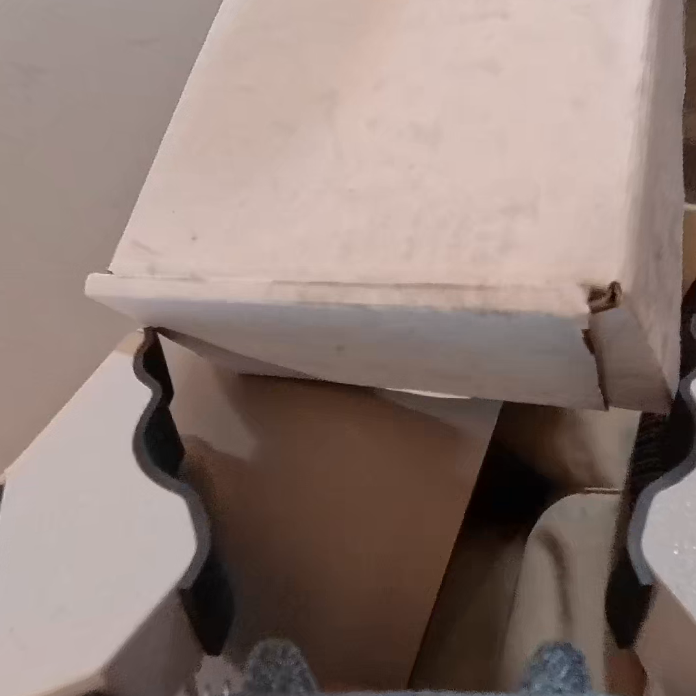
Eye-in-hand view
Q: From where the camera stands, is the spot at pixel [445, 381] or the spot at pixel [569, 584] closer? Use a full sentence.
A: Looking at the spot at pixel [445, 381] and the spot at pixel [569, 584], the camera sits closer to the spot at pixel [445, 381].
Q: which one is more distant the spot at pixel [118, 67] or the spot at pixel [370, 567]
Use a full sentence.
A: Of the two, the spot at pixel [118, 67] and the spot at pixel [370, 567], the farther is the spot at pixel [118, 67].
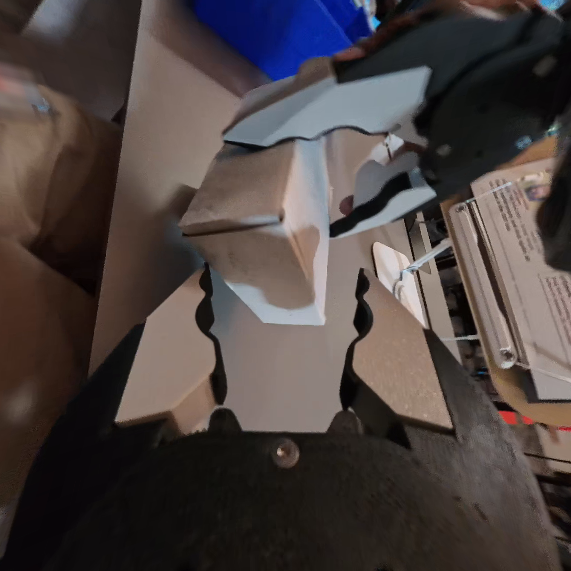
Q: From where the camera stands, is the spot at pixel [312, 236] or the spot at pixel [432, 324] closer? Use a full sentence.
A: Looking at the spot at pixel [312, 236] and the spot at pixel [432, 324], the camera sits closer to the spot at pixel [312, 236].
Q: which one is more distant the spot at pixel [375, 153] or the spot at pixel [436, 67]
Use a full sentence.
A: Of the two, the spot at pixel [375, 153] and the spot at pixel [436, 67], the farther is the spot at pixel [375, 153].
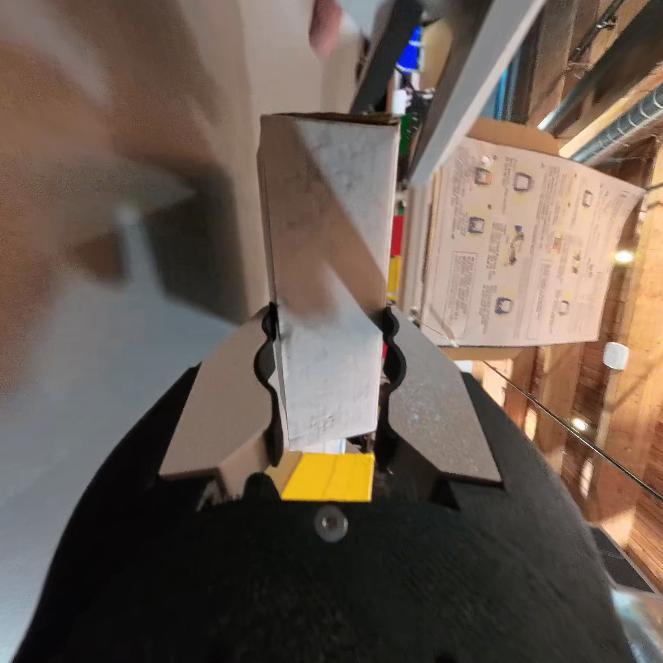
Q: From where the camera stands, is the spot at pixel [72, 102] or the spot at pixel [640, 540] closer? Use a full sentence.
A: Looking at the spot at pixel [72, 102] and the spot at pixel [640, 540], the camera sits closer to the spot at pixel [72, 102].
Q: which one is more distant the spot at pixel [659, 206] or the spot at pixel [511, 15]
Use a full sentence.
A: Of the two, the spot at pixel [659, 206] and the spot at pixel [511, 15], the farther is the spot at pixel [659, 206].
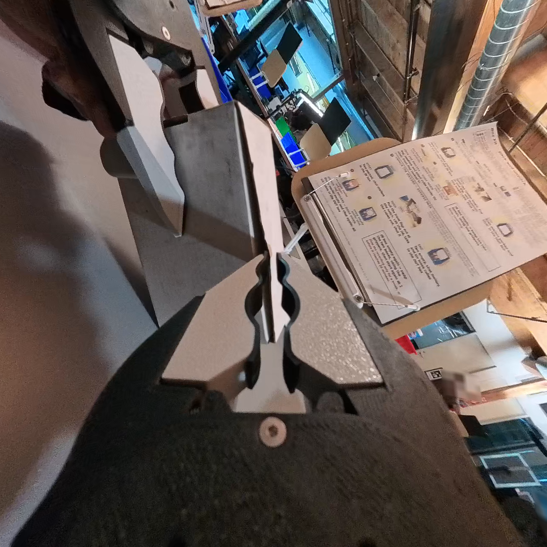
Q: From where the camera stands, is the spot at pixel [336, 162] or the spot at pixel [139, 212] closer? Use a full sentence.
A: Looking at the spot at pixel [336, 162] and the spot at pixel [139, 212], the camera sits closer to the spot at pixel [139, 212].
Q: which one is more distant the spot at pixel [125, 61] or the spot at pixel [433, 134]
Use a full sentence.
A: Of the two, the spot at pixel [125, 61] and the spot at pixel [433, 134], the farther is the spot at pixel [433, 134].
